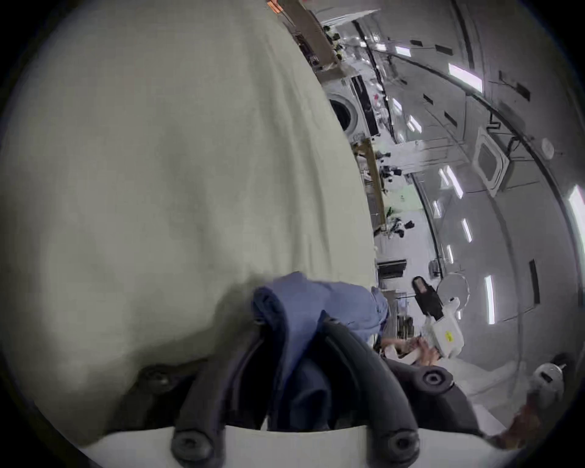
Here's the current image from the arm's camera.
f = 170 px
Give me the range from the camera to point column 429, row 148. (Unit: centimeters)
approximately 478.4 centimeters

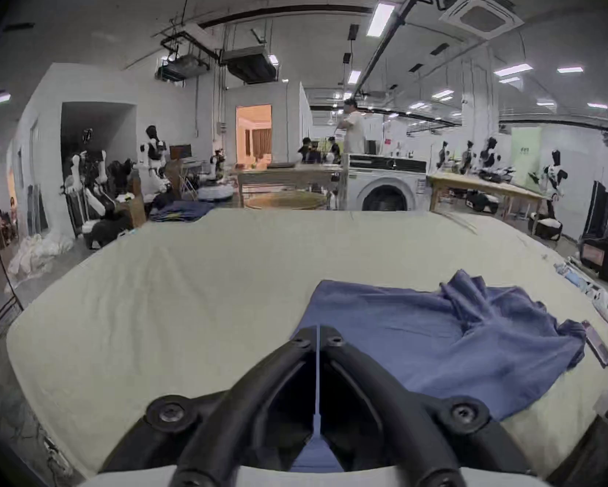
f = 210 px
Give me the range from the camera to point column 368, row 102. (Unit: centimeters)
approximately 685.6 centimeters

